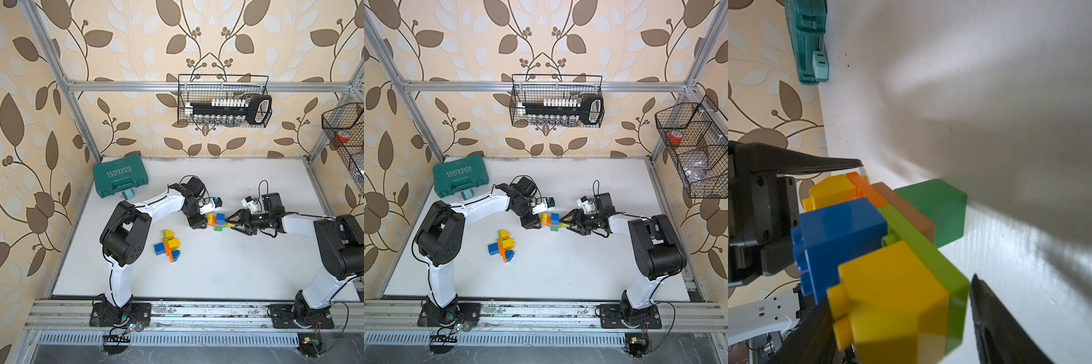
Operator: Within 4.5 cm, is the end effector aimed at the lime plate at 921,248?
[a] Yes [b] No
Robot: a
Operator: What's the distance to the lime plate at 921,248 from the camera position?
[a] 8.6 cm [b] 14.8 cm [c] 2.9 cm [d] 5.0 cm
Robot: a
